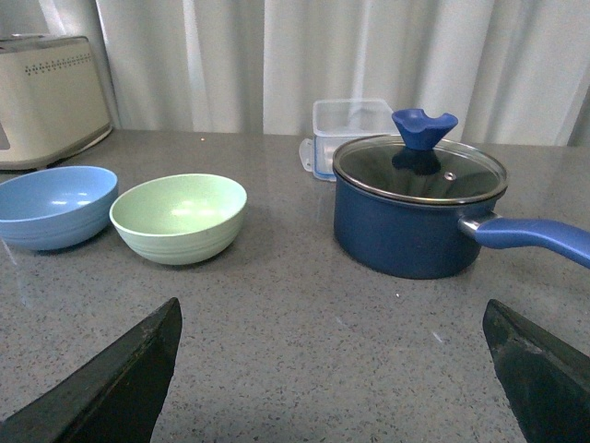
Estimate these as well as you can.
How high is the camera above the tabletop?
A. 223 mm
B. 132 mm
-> A
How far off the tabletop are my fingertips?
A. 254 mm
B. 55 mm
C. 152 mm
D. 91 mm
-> C
